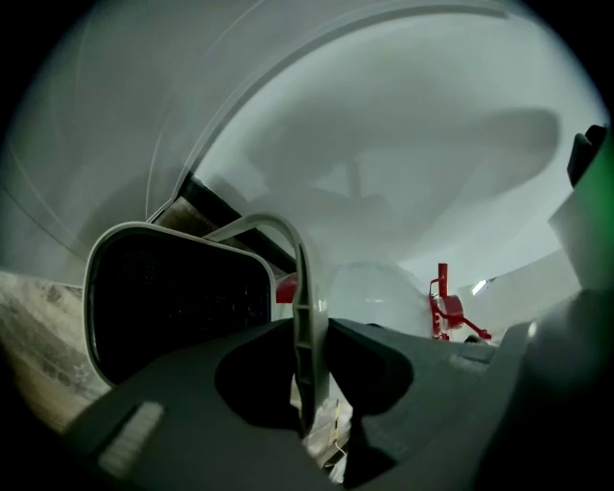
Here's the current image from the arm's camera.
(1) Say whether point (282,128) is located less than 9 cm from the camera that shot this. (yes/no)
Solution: No.
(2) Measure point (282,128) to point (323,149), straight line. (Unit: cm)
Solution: 7.5 cm
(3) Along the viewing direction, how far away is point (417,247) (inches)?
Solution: Estimated at 14.0 in.
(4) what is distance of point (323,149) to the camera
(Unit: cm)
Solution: I'd estimate 21.4 cm.
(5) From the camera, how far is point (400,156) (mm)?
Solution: Its depth is about 198 mm.
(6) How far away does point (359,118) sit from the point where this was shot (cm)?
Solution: Estimated at 16.7 cm.
